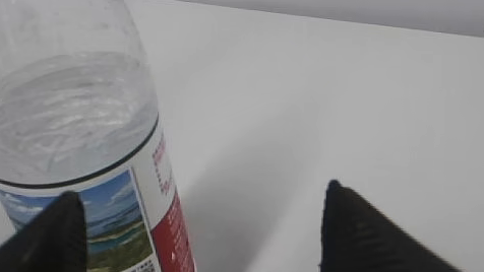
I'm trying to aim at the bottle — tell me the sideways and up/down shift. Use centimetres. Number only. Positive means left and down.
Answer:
+3.4, -0.3
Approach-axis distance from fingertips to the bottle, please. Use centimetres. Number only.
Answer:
4.2
